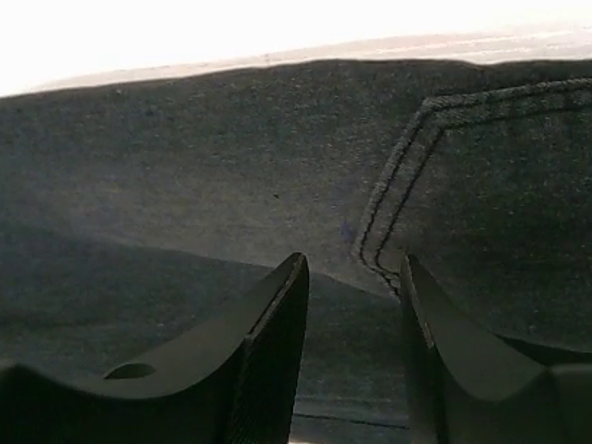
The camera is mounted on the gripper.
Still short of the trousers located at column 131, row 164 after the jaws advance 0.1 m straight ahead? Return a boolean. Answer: False
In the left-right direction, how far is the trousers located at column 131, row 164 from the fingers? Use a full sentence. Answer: The lateral move that lines the hand up with the trousers located at column 131, row 164 is 0.079 m left.
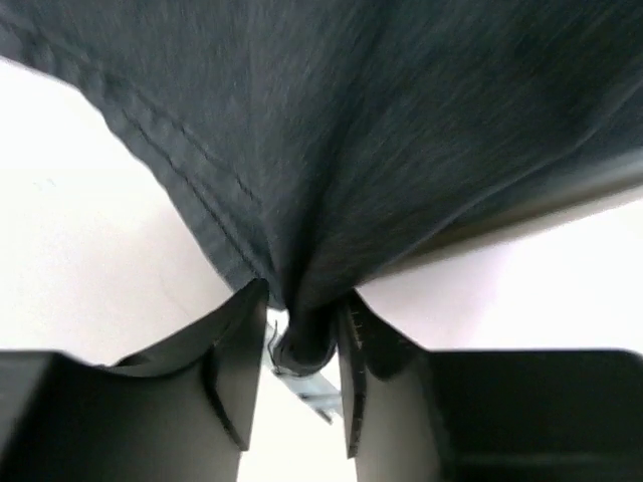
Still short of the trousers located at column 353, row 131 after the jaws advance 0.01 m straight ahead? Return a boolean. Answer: True
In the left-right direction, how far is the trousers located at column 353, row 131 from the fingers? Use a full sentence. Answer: The lateral move that lines the hand up with the trousers located at column 353, row 131 is 0.018 m right.
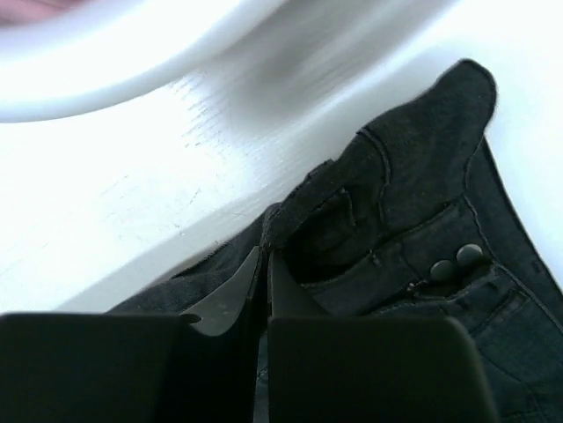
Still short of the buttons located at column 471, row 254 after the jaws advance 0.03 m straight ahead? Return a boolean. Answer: True
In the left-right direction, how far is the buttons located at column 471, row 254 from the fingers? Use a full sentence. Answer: The lateral move that lines the hand up with the buttons located at column 471, row 254 is 0.130 m right.
